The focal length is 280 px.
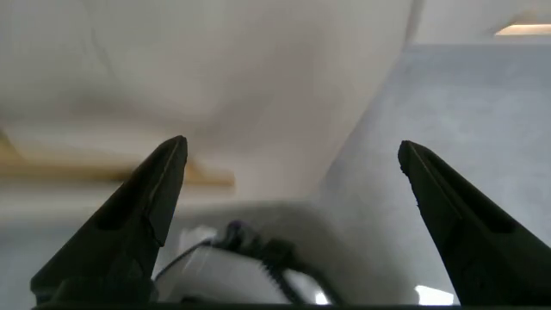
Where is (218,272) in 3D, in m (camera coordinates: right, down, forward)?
(-0.099, 0.210, 0.497)

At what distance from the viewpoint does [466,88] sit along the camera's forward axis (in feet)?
1.981

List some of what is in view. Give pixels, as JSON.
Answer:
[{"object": "handle", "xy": [112, 169]}, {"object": "door", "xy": [214, 78]}]

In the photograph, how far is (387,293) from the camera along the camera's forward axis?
2.023 feet

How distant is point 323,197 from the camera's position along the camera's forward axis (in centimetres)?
68.1

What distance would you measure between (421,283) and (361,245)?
0.141 metres

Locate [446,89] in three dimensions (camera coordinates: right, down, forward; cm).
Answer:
(37.9, -14.2, 61.6)

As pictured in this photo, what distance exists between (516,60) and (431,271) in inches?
18.63

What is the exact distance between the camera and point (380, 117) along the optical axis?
2.149 feet

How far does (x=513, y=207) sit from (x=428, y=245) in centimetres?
17.7

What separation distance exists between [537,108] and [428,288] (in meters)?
0.424

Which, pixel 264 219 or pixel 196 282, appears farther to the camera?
pixel 264 219

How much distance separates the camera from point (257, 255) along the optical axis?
1.584 feet

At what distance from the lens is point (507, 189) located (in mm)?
561

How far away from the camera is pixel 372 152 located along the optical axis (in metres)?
0.653

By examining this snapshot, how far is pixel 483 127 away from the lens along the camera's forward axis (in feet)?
1.918
